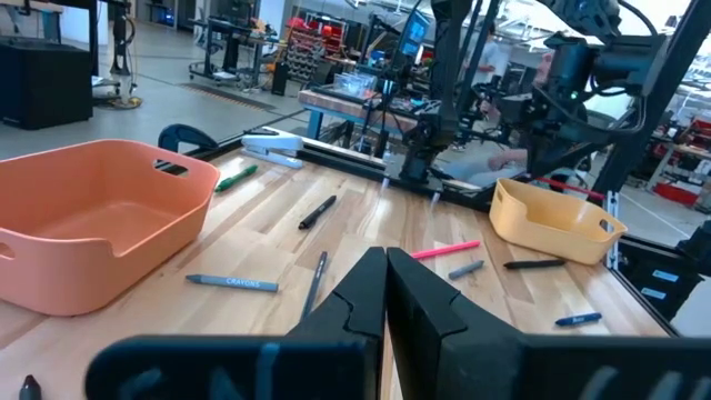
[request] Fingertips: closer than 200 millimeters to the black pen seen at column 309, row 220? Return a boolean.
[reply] False
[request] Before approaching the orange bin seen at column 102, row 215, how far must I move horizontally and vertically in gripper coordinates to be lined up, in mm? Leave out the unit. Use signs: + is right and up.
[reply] (-297, -93)
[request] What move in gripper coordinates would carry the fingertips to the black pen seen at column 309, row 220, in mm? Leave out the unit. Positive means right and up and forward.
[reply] (-80, -142, 376)
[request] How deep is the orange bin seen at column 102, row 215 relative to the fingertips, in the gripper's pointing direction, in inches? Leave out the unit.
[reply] 10.8
